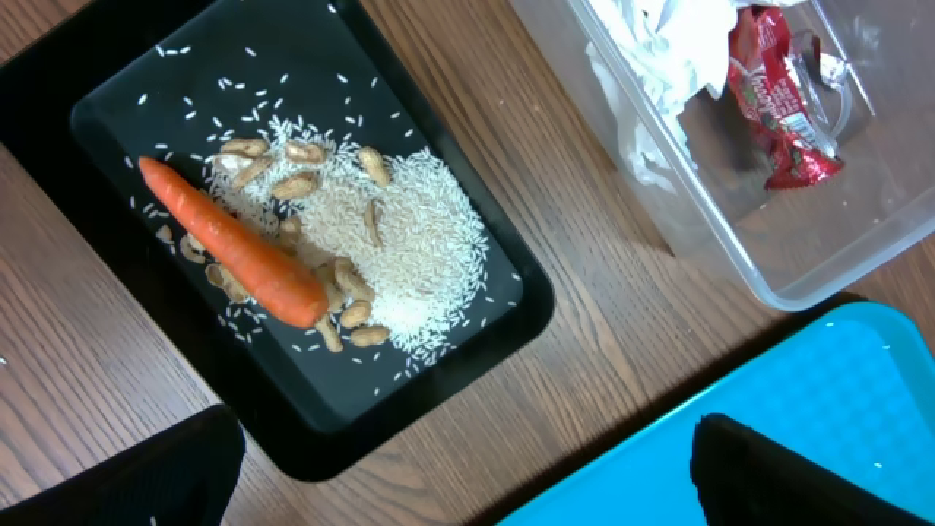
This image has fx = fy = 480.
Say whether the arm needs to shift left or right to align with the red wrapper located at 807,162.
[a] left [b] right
[b]
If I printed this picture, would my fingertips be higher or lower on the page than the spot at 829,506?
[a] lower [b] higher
[b]
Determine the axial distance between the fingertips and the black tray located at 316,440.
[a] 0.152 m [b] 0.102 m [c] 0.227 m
[a]
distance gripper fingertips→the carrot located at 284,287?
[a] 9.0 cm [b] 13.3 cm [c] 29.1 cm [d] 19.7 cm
[d]
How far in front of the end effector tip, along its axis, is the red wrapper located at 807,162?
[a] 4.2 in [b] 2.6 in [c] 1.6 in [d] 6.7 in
[d]
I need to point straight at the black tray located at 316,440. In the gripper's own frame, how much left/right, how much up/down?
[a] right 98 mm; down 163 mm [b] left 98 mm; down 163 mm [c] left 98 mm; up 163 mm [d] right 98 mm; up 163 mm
[b]
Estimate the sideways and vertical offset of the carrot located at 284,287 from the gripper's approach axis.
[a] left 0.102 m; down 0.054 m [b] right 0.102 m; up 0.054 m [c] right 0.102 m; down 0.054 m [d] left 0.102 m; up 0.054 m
[a]
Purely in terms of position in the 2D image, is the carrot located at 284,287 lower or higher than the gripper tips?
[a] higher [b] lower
[a]
